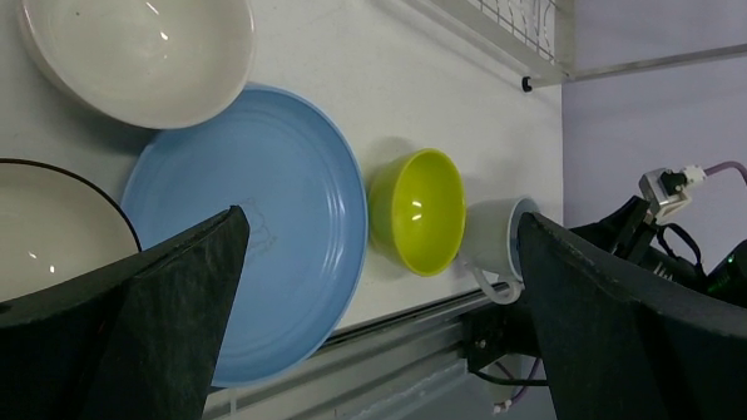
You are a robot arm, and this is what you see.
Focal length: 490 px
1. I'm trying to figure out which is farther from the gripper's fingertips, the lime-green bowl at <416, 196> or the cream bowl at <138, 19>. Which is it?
The lime-green bowl.
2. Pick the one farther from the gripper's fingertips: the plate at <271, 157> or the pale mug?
The pale mug.
